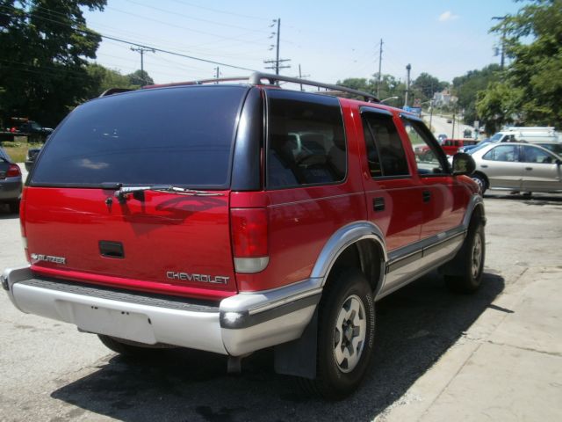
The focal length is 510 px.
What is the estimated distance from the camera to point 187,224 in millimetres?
2660

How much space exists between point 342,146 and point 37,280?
2.15 meters

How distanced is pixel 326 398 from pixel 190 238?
134cm

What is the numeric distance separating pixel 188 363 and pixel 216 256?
1.58 metres

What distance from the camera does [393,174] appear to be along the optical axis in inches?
155

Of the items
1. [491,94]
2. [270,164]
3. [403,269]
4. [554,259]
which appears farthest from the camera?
[491,94]

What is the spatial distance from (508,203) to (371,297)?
12469mm

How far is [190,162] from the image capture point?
2.76 metres

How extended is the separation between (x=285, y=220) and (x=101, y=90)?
206 ft

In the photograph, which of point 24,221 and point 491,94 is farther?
point 491,94

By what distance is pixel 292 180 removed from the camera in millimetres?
2854

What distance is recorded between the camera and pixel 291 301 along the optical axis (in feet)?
8.92

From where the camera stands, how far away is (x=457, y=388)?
3387 millimetres

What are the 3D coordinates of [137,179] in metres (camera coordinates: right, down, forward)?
(-0.81, -0.18, 2.89)

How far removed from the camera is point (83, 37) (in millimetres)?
50781

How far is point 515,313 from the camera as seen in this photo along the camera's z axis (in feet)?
16.2

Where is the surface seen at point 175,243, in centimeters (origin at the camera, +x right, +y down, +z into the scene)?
(-56, 18, 271)

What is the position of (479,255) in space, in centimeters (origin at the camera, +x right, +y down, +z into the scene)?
(223, 50, 573)

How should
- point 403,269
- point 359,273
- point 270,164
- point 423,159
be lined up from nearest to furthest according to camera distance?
point 270,164 → point 359,273 → point 403,269 → point 423,159

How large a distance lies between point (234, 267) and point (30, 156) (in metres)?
12.6

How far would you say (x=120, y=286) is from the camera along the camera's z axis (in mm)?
2945

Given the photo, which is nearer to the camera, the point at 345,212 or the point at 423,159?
the point at 345,212

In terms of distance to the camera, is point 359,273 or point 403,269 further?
point 403,269
